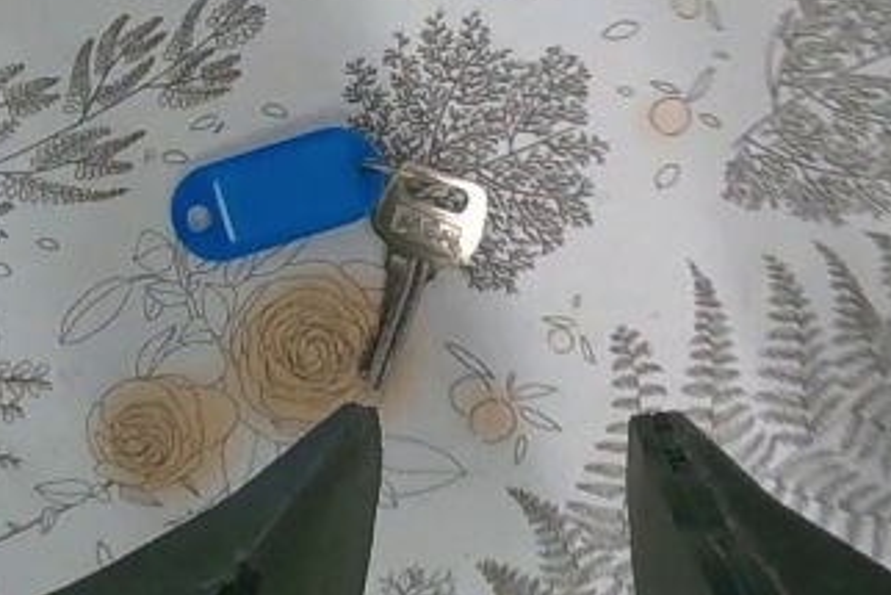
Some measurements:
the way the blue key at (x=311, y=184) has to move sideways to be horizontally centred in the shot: right.
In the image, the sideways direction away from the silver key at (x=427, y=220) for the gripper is right.
